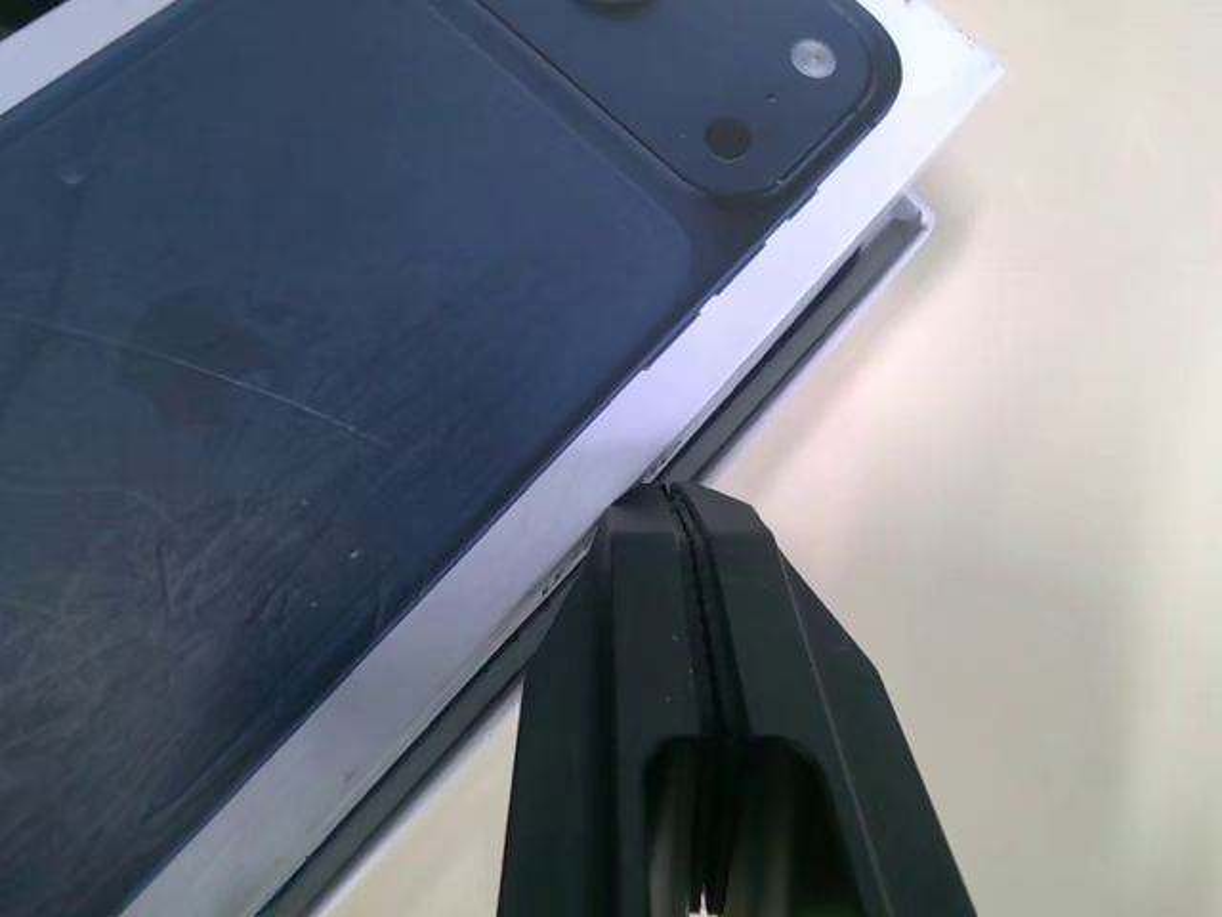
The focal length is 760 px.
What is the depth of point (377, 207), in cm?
9.6
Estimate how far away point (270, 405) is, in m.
0.09
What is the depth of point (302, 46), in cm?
10.0
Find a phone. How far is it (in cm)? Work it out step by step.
Location: (337, 258)
Opposite edges: (47, 89), (494, 519)
Apparent span = √((494 - 47)² + (519 - 89)²) = 620 px
Physical span ≈ 7.9 cm
Depth = focal length · physical span / apparent span = 760 · 7.9 / 620 = 9.7 cm
